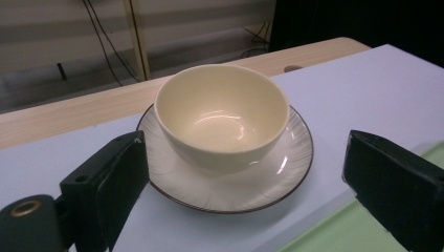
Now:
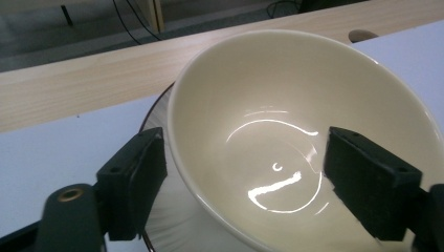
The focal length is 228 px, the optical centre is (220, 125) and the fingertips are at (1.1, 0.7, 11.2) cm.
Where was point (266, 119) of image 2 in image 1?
[213, 114]
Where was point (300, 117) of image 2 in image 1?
[234, 112]
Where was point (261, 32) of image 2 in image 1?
[204, 64]
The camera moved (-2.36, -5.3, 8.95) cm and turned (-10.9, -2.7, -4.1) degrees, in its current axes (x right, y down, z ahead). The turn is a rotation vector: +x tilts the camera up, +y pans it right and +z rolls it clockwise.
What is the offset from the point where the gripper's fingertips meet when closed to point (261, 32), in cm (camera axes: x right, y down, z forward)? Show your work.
In image 1: (204, 64)
Lens distortion: small
Corrected for the turn = (204, 64) rotated by (10.9, 2.7, 4.1) degrees = (220, 14)
Shift in x = 220 − 261 = -41 px
Pixels from centre = 220 − 220 = 0 px
Depth = (focal length × move right − pixels from centre × move ahead) ÷ shift = (228 × (-2.36) − 0 × 8.95) ÷ (-41) = (-538.08 − 0) ÷ (-41) = -538.08 ÷ (-41) = 13.1 cm
Right of the camera = (x − centre x) × depth ÷ focal length = (261 − 220) × 13.1 ÷ 228 = 2.4 cm
Down from the camera = (y − centre y) × depth ÷ focal length = (32 − 125) × 13.1 ÷ 228 = -5.3 cm
From the fingertips = (right, down, depth) − fingertips = (2.4, -5.3, 13.1) − (1.1, 0.7, 11.2) = (1.3, -6.0, 1.9) cm
Between the fingers? no
